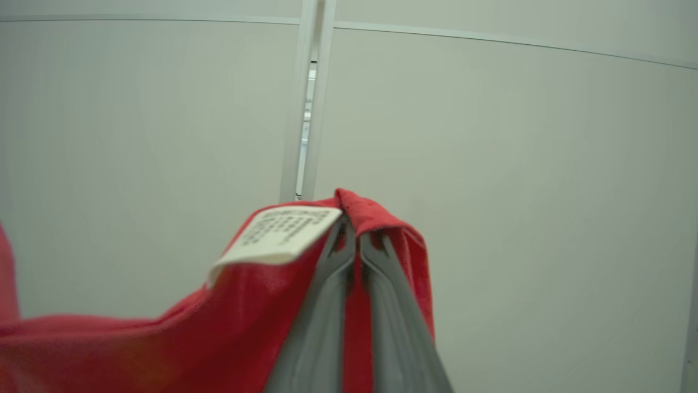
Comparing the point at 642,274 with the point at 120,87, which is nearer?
the point at 642,274

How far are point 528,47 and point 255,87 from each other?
0.709 m

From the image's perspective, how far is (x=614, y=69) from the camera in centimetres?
65.5

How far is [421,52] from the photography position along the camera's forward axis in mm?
685

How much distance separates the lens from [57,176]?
698mm

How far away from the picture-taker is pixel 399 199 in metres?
0.665

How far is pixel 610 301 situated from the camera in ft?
2.041

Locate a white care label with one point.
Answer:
(275, 235)

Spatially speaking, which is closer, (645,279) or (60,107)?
(645,279)

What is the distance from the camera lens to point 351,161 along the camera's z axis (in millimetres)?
678

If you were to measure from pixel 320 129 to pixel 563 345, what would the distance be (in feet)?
2.585

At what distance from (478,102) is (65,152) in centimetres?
110.5

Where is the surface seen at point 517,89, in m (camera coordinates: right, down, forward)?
(0.425, -0.264, 0.666)

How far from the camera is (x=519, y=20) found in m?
0.671

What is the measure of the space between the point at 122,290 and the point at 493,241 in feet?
3.094

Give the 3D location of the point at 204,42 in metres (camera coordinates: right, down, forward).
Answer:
(-0.383, -0.407, 0.703)

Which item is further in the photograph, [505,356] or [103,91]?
[103,91]

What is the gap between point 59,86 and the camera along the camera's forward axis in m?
0.710
